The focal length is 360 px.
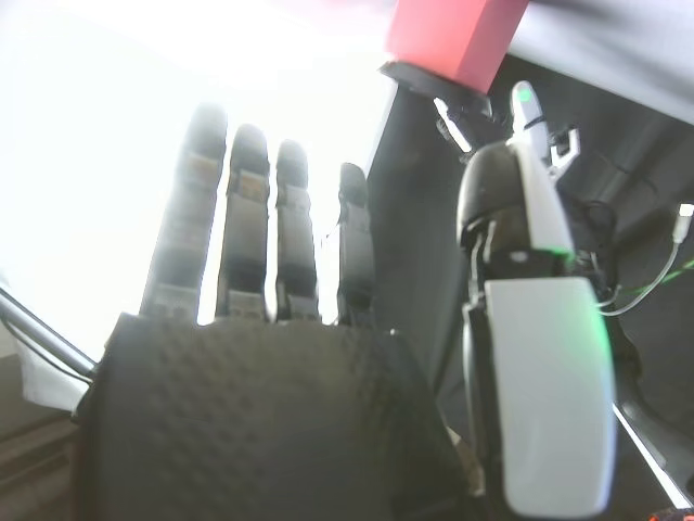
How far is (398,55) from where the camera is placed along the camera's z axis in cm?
39.6

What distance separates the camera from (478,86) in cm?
40.7
